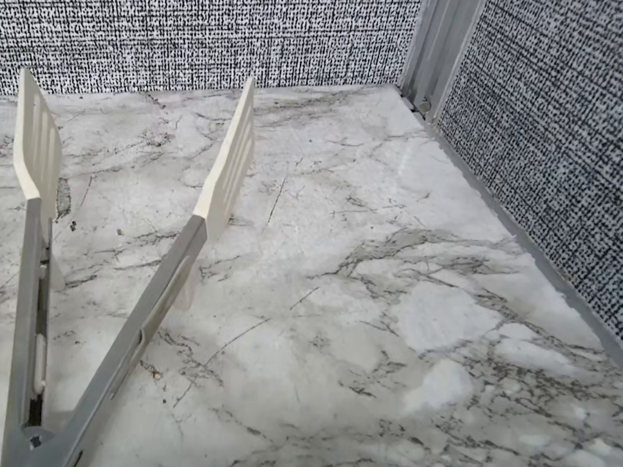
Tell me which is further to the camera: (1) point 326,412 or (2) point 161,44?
(2) point 161,44

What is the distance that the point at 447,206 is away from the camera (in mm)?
327

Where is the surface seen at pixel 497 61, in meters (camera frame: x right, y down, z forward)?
(0.150, -0.136, 0.433)

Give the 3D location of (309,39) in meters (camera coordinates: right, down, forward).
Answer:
(-0.007, -0.180, 0.458)

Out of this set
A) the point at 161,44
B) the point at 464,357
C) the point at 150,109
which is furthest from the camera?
the point at 161,44

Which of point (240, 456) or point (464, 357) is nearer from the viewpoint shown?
point (240, 456)

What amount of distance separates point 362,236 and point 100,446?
0.192 m

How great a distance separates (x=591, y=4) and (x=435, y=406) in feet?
0.945

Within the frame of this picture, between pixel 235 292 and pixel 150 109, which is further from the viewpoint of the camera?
pixel 150 109

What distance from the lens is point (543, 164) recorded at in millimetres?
391

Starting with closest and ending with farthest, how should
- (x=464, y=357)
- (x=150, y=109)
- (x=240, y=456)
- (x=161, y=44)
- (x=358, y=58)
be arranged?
(x=240, y=456) < (x=464, y=357) < (x=150, y=109) < (x=161, y=44) < (x=358, y=58)

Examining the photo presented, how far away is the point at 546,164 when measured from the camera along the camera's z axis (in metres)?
0.390

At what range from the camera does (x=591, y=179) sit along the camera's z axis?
1.168ft

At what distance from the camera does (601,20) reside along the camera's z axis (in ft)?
1.146

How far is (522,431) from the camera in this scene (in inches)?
8.36

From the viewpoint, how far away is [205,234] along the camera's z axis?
8.43 inches

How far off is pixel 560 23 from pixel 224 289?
0.312m

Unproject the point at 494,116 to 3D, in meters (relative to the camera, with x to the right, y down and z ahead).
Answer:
(0.152, -0.094, 0.439)

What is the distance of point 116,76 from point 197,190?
0.203m

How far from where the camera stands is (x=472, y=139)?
1.528 ft

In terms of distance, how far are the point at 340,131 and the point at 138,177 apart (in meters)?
0.173

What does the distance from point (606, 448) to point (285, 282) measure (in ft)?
0.510

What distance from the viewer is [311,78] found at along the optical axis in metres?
0.479
